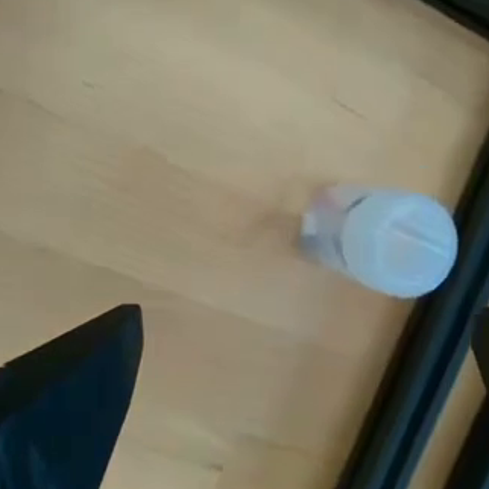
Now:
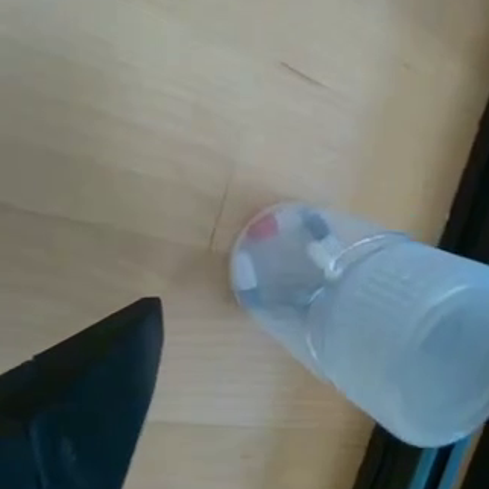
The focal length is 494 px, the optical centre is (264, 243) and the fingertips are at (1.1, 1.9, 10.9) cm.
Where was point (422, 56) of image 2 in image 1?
[431, 101]
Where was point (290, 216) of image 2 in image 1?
[336, 191]
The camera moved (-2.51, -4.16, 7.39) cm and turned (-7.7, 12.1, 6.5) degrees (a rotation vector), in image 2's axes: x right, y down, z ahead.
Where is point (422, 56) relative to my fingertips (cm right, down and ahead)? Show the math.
In image 1: (431, 101)
Lens distortion: small
Without the rotation = (431, 101) rotated by (7.7, -12.1, -6.5) degrees = (306, 21)
Parallax in x = 306 - 422 = -116 px
Pixels from centre = 306 - 264 = 42 px
Depth = (focal length · move right - pixels from centre · move ahead) / parallax = (494 · (-2.51) - 42 · 7.39) / (-116) = (-1239.94 - 310.38) / (-116) = -1550.32 / (-116) = 13.4 cm
Right of the camera = (x - centre x) · depth / focal length = (422 - 264) · 13.4 / 494 = 4.3 cm
Down from the camera = (y - centre y) · depth / focal length = (56 - 243) · 13.4 / 494 = -5.1 cm
From the fingertips = (right, down, depth) - fingertips = (4.3, -5.1, 13.4) - (1.1, 1.9, 10.9) = (3.2, -7.0, 2.5) cm
Would the fingertips close on that exact spot? no
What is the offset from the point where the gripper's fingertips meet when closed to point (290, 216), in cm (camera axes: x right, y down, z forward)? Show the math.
In image 1: (336, 191)
Lens distortion: small
Without the rotation = (336, 191) rotated by (7.7, -12.1, -6.5) degrees = (221, 121)
Parallax in y = 121 - 216 = -95 px
Pixels from centre = 121 - 243 = -122 px
Depth = (focal length · move down - pixels from centre · move ahead) / parallax = (494 · (-4.16) - (-122) · 7.39) / (-95) = (-2055.04 - (-901.58)) / (-95) = -1153.46 / (-95) = 12.1 cm
Right of the camera = (x - centre x) · depth / focal length = (290 - 264) · 12.1 / 494 = 0.6 cm
Down from the camera = (y - centre y) · depth / focal length = (216 - 243) · 12.1 / 494 = -0.7 cm
From the fingertips = (right, down, depth) - fingertips = (0.6, -0.7, 12.1) - (1.1, 1.9, 10.9) = (-0.5, -2.6, 1.2) cm
Would the fingertips close on that exact spot? no
